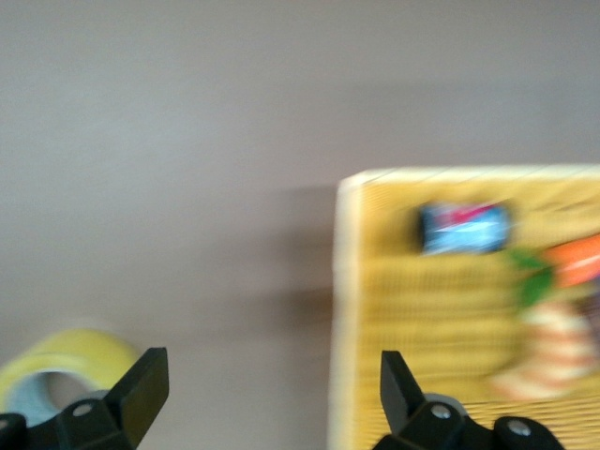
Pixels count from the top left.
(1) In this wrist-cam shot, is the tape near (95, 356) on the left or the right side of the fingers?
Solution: Left
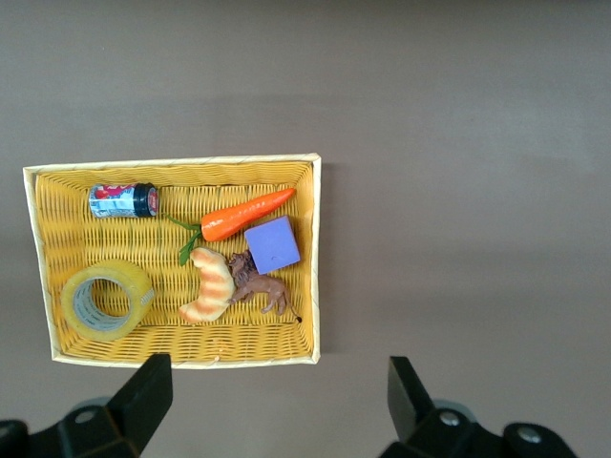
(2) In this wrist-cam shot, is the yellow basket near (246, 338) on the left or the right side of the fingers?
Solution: Left
